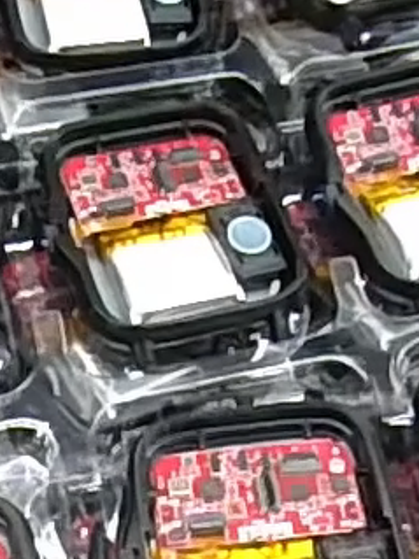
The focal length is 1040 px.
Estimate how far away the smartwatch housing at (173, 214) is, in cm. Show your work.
Edge pixels: (50, 252), (283, 207)
Real size ~ 3.9 cm
Apparent size = sqrt((283 - 50)**2 + (252 - 207)**2) = 237 px
Distance = focal length * real size / apparent size = 1040 * 3.9 / 237 = 17.1 cm
